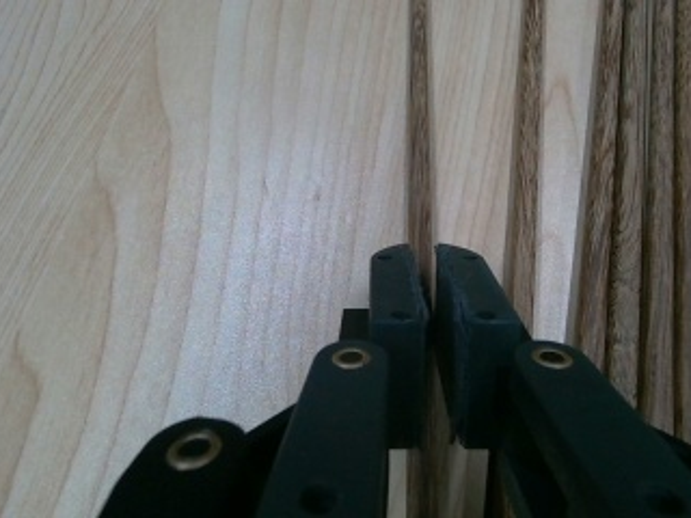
the single chopstick located at <419, 130> camera depth = 13.0 centimeters
depth to point <91, 76> = 15.7 centimeters
3D distance between the single chopstick located at <419, 130> and point <644, 141> = 5.9 centimeters
point <653, 253> camera distance = 10.5 centimeters
point <204, 29>/point <625, 363> farther from lens = point <204, 29>
point <171, 275> camera depth = 12.5 centimeters
